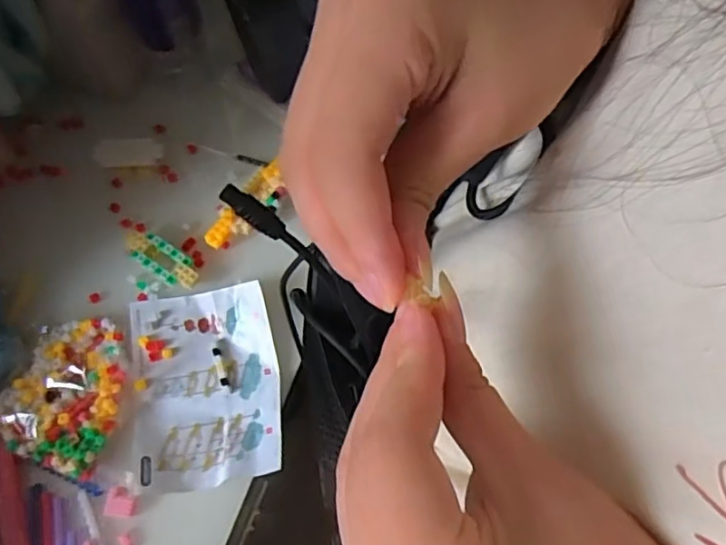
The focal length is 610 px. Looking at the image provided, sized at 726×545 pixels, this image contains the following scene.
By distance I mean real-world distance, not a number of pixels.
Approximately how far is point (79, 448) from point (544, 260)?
0.404 metres

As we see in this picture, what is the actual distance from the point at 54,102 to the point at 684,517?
59.9 cm

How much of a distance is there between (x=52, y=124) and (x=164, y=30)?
0.485 ft

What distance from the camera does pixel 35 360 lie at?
49.4cm

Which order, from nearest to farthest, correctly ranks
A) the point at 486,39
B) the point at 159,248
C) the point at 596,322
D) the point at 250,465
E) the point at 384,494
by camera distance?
1. the point at 384,494
2. the point at 486,39
3. the point at 596,322
4. the point at 250,465
5. the point at 159,248

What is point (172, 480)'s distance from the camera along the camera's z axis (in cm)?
47.6

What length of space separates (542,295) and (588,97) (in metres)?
0.072

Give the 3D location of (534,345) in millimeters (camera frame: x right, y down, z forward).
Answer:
(63, 27, 227)

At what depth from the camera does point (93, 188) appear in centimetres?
57.8

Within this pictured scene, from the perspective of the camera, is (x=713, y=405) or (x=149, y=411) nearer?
(x=713, y=405)

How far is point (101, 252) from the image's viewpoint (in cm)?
56.2

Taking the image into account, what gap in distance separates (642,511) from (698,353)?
4.7 centimetres

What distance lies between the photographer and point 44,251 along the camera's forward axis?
21.84 inches

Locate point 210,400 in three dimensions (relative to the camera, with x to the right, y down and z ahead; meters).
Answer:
(-0.130, 0.109, 0.515)

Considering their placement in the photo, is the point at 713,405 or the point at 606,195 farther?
the point at 606,195

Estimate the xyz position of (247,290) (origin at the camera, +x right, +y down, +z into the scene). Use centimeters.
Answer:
(-10.2, 1.6, 53.3)

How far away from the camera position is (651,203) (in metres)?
0.180

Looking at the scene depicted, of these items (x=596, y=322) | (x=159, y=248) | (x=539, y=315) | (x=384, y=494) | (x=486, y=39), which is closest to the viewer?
(x=384, y=494)

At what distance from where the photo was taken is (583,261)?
0.687 ft

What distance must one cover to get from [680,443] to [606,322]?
4.4 centimetres

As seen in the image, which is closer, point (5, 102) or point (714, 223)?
point (714, 223)

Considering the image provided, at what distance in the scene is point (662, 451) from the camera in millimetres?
168

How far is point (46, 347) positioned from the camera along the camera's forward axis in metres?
0.500
